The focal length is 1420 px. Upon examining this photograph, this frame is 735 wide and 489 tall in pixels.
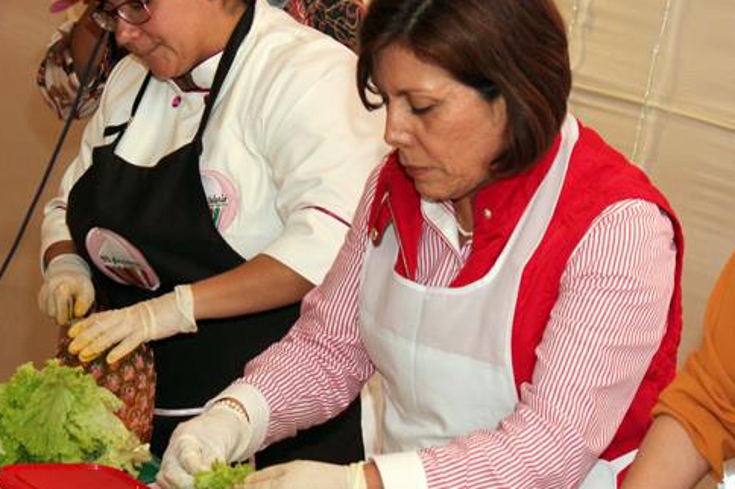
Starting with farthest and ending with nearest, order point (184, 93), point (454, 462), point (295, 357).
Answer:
1. point (184, 93)
2. point (295, 357)
3. point (454, 462)

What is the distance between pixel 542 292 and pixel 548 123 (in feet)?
0.79

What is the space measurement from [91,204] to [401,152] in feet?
3.03

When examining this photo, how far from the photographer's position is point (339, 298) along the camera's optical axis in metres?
2.32

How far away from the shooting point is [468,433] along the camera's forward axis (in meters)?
2.12

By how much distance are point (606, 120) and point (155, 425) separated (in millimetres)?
1115

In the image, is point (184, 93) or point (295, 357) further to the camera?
point (184, 93)

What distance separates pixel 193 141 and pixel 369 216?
52cm

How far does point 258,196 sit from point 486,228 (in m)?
0.68

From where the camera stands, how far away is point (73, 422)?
2051mm

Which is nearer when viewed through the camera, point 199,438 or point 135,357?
point 199,438

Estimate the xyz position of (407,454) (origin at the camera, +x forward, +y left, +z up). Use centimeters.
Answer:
(191, -5, -28)

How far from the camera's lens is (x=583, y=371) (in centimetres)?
195

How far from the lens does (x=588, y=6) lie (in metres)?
2.99

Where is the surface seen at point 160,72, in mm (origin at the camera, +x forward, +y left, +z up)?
(2678, 394, 327)

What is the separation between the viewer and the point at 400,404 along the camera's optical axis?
88.3 inches

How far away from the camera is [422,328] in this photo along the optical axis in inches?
84.4

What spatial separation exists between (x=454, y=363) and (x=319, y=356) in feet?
1.00

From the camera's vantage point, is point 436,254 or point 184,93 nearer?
point 436,254

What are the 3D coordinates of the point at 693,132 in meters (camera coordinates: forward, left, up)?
(2.83, -0.64, 0.22)

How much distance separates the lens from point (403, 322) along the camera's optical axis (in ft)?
7.13

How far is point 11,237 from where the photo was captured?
15.6ft

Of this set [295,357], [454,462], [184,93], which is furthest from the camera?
[184,93]
